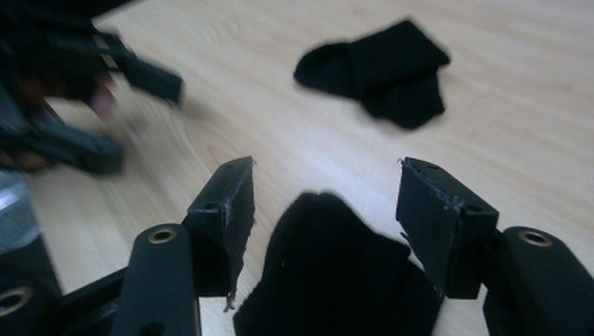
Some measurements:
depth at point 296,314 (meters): 0.138
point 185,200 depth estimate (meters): 0.206
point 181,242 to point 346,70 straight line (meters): 0.221
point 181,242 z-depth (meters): 0.065
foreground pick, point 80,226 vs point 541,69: point 80,226
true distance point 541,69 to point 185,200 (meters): 0.287
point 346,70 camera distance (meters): 0.252
